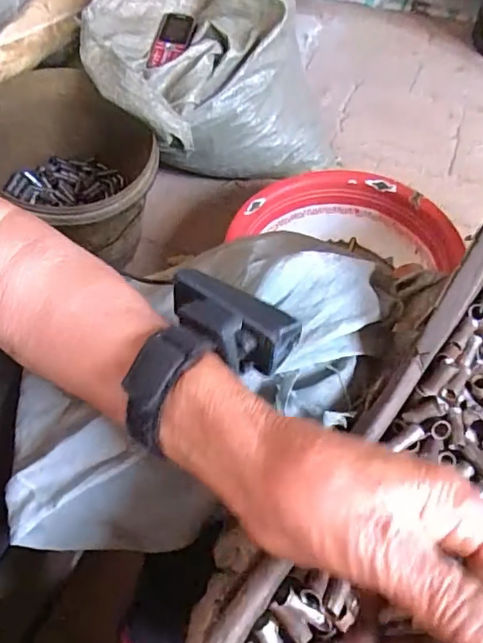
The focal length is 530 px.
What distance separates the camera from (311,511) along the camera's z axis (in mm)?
203

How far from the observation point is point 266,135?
93.4cm

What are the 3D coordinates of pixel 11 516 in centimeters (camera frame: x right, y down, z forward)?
(-13.4, 11.2, 30.9)

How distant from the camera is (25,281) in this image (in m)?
0.282

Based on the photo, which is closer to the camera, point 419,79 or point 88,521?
point 88,521

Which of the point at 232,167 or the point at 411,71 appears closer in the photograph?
the point at 232,167

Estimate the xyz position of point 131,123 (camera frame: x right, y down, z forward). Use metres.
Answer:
(-0.182, -0.329, 0.859)

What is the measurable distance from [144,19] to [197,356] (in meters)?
0.789

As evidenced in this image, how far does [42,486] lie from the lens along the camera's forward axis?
31.4 centimetres

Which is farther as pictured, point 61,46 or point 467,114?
point 467,114

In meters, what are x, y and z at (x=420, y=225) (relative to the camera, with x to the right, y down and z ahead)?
(0.294, -0.163, 0.893)

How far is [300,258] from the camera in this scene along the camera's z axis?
0.358m

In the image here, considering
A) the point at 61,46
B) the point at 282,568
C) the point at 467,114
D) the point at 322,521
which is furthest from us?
the point at 467,114

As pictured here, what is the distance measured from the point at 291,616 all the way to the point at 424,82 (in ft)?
3.917

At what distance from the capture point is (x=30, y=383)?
0.337 m

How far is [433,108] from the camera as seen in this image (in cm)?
118.1

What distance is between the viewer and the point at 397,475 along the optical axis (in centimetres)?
21.3

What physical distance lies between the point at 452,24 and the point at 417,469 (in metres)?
1.409

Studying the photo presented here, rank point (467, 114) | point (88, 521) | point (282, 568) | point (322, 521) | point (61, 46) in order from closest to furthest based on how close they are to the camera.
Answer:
point (322, 521), point (282, 568), point (88, 521), point (61, 46), point (467, 114)

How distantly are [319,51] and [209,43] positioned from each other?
577 millimetres

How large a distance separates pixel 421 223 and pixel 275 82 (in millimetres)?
336

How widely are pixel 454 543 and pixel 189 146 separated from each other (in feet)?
2.301

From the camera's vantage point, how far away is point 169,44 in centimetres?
82.1
